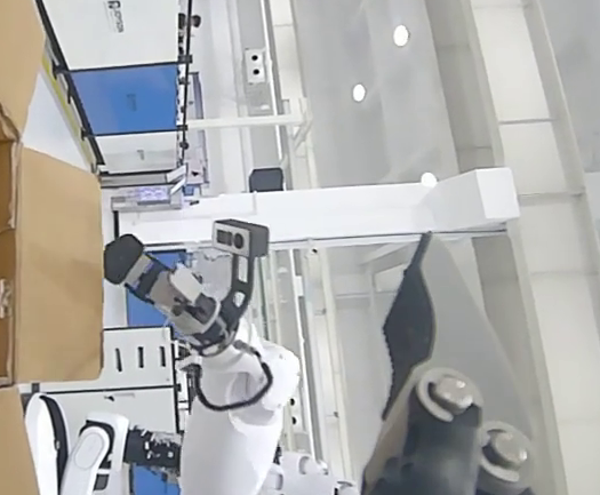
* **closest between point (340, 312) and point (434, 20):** point (434, 20)
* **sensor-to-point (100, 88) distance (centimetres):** 416
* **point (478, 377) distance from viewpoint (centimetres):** 10
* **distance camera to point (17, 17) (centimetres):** 42
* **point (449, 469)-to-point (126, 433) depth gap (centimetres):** 233
